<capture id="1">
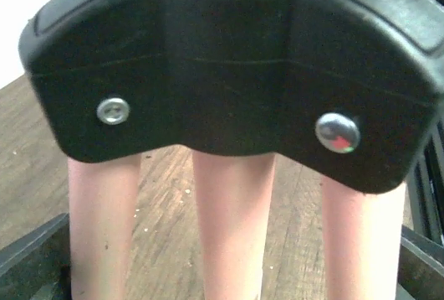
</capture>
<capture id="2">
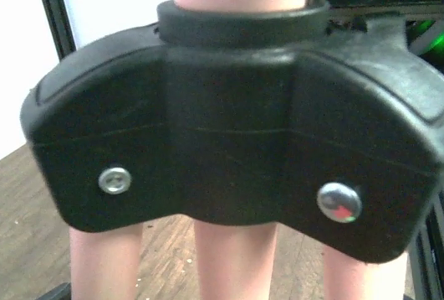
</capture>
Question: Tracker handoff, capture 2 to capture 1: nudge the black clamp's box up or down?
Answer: Up

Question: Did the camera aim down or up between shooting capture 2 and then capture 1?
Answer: Down

